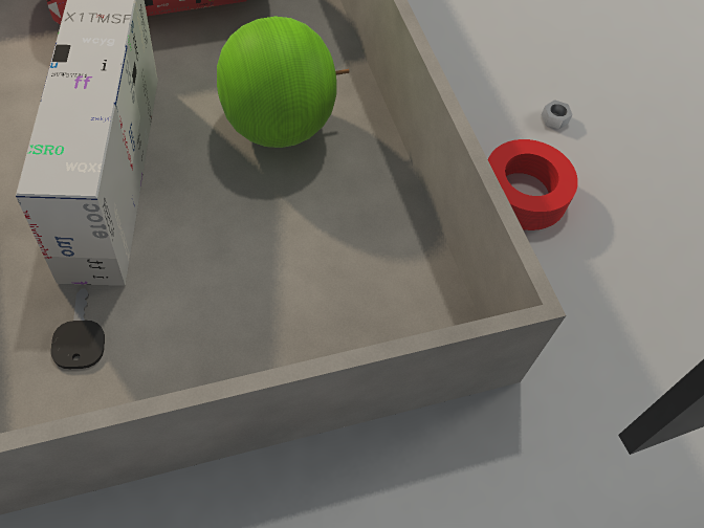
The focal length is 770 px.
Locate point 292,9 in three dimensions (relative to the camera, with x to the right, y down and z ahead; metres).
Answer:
(-0.042, -0.181, 0.549)

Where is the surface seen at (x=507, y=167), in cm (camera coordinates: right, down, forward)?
(9.5, -5.9, 47.8)

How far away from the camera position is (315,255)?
0.44 meters

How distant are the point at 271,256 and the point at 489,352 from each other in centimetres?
14.1

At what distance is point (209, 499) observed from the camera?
367 millimetres

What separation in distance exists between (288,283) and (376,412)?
0.09 metres

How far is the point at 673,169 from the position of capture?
503 mm

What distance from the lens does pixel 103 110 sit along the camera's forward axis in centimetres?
37.9

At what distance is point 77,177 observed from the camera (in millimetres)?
356

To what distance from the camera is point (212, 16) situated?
539 mm

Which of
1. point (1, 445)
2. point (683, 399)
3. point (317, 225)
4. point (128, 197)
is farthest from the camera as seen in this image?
point (317, 225)

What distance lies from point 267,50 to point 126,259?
138 mm

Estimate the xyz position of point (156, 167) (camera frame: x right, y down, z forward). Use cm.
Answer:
(-11.9, -5.9, 46.5)

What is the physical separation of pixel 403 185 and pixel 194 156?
0.13 meters

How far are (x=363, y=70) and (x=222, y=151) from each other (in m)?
0.12

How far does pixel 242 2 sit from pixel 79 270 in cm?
24.8

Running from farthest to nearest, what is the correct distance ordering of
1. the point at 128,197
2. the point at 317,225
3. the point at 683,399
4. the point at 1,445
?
the point at 317,225
the point at 128,197
the point at 1,445
the point at 683,399

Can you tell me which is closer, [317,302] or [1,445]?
[1,445]

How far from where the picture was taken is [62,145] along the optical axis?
36.5 cm

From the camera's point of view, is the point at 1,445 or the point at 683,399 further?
the point at 1,445

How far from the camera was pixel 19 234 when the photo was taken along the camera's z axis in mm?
432

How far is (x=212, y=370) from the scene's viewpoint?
39.9cm

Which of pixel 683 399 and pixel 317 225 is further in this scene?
pixel 317 225
